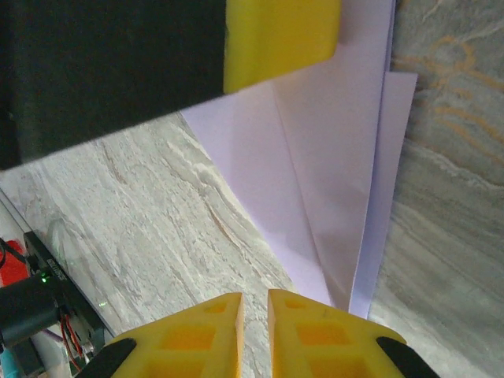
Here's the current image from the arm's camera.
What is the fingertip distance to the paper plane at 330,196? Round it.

0.04m

